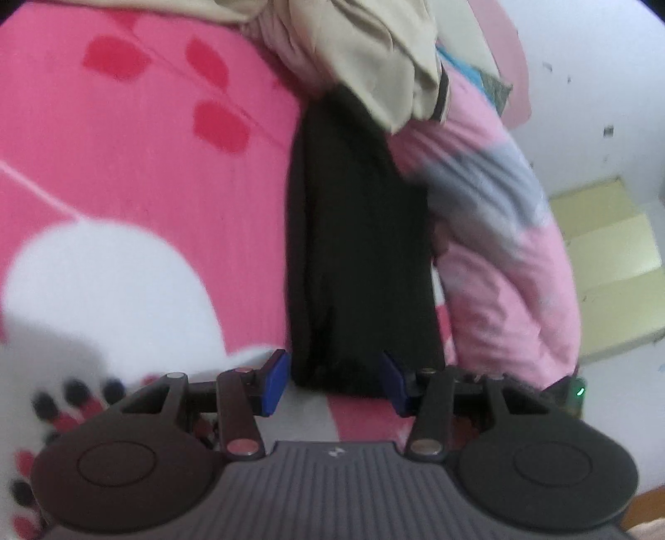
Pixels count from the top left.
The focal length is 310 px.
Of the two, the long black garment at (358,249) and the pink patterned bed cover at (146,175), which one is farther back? The long black garment
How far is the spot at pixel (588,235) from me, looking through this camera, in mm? ~1312 millimeters
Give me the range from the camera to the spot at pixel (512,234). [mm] ~339 millimeters
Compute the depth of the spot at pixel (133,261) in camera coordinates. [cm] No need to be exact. ~9 centimeters
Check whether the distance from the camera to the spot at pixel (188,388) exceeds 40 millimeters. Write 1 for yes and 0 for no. 1
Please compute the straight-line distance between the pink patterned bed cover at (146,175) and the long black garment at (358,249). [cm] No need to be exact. ~14 centimeters
